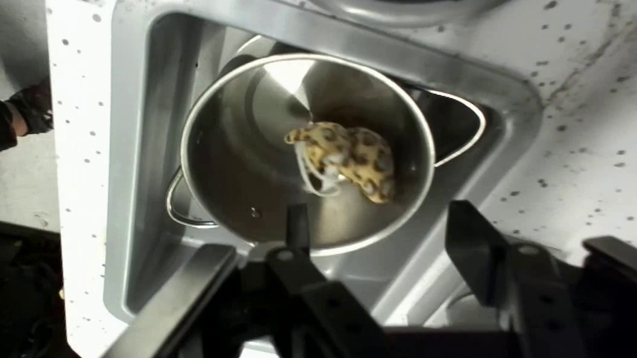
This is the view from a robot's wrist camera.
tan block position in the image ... No tan block in view.
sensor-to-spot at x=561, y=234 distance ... 25.1 cm.
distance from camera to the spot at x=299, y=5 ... 16.5 cm.
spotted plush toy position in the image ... x=354, y=155
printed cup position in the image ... Can't see any printed cup.
